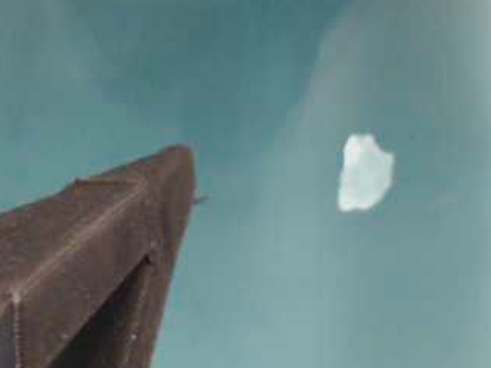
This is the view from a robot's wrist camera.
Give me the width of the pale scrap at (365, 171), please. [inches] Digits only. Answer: 0.5
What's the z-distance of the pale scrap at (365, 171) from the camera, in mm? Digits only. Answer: 230
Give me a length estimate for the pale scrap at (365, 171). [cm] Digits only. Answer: 1.9
